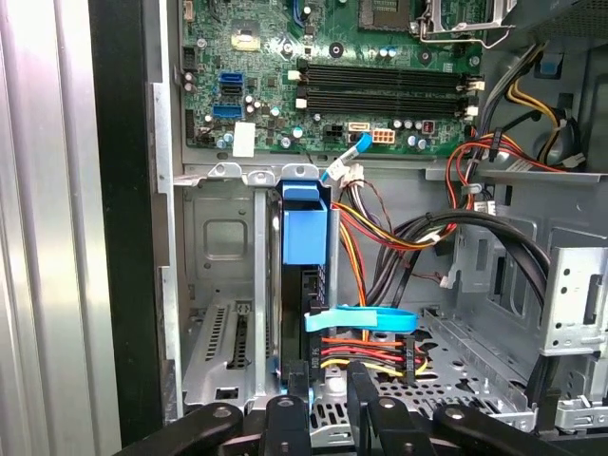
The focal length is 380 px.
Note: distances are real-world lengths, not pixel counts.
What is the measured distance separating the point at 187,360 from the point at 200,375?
26mm

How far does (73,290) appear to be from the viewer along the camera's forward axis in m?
0.328

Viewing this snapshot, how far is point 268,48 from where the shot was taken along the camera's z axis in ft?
0.970

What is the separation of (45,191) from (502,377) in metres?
0.375

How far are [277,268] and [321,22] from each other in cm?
21.7

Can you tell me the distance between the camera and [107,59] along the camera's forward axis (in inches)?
5.58

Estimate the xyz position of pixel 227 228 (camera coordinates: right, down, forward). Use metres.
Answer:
(-0.067, -0.004, 0.331)

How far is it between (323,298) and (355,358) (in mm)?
35

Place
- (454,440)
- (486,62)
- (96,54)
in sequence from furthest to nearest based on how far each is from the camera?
1. (486,62)
2. (96,54)
3. (454,440)

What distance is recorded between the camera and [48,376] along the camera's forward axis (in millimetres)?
340

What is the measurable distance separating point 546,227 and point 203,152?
0.259 metres

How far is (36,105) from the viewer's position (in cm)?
29.8

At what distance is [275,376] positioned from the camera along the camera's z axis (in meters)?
0.200

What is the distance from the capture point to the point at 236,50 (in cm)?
29.3

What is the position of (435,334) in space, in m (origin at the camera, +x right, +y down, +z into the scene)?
(0.113, 0.087, 0.321)

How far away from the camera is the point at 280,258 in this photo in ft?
0.613

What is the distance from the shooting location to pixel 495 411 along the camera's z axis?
0.723 ft

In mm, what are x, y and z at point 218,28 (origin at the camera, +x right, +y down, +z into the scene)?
(-67, -158, 288)

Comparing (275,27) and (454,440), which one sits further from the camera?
(275,27)

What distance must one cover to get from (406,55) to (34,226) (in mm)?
343

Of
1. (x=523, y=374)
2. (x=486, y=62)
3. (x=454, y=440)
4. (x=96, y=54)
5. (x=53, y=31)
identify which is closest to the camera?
(x=454, y=440)

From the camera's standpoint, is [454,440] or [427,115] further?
[427,115]

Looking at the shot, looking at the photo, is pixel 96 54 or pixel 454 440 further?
pixel 96 54
